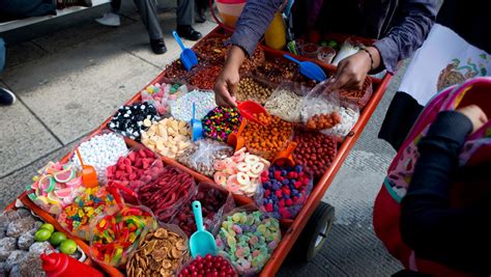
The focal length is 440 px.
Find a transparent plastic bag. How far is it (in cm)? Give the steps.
Position in the image: (119, 233)
Edge pixels: (91, 256), (149, 210)
Size in pixels = √((149 − 91)² + (256 − 210)²) = 74 px
Physical size ≈ 18.7 cm
Depth = focal length × physical size ÷ size in pixels = 440 × 18.7 ÷ 74 = 111.2 cm
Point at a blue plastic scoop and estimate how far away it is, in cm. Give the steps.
Position in the image: (201, 236)
Edge pixels: (196, 201), (203, 256)
Size in pixels = √((203 − 196)² + (256 − 201)²) = 55 px
Physical size ≈ 13.9 cm
Depth = focal length × physical size ÷ size in pixels = 440 × 13.9 ÷ 55 = 111.2 cm
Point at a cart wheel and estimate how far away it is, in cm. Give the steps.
Position in the image: (314, 233)
Edge pixels: (299, 260), (329, 204)
Size in pixels = √((329 − 299)² + (260 − 204)²) = 64 px
Physical size ≈ 20.3 cm
Depth = focal length × physical size ÷ size in pixels = 440 × 20.3 ÷ 64 = 139.6 cm
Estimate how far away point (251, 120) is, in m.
1.360
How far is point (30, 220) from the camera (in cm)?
115.6
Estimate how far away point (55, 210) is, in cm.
116.8
